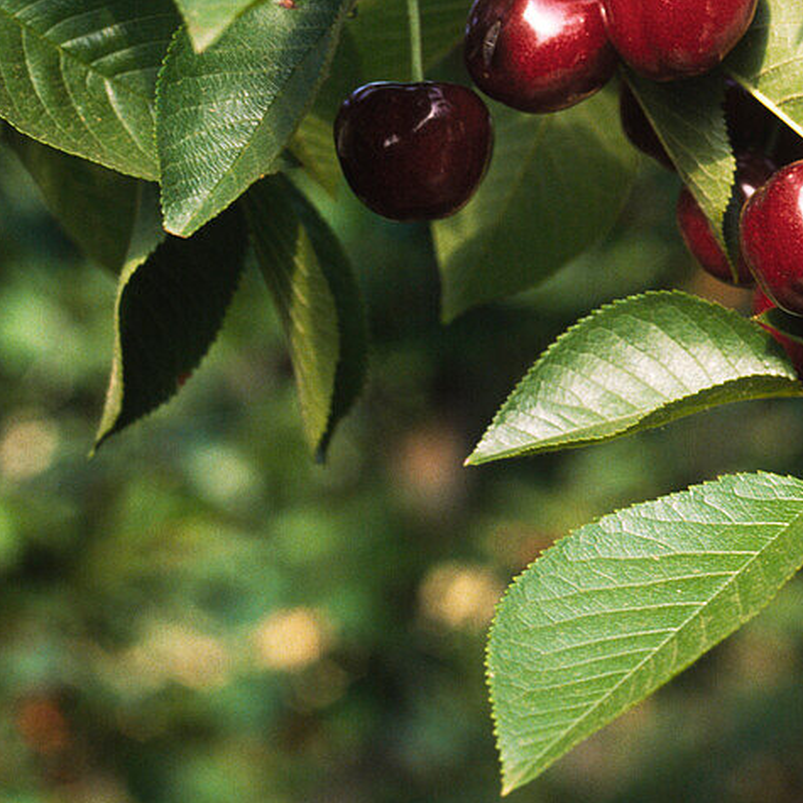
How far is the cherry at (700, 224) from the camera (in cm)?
55.4
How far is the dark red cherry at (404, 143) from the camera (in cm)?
53.5
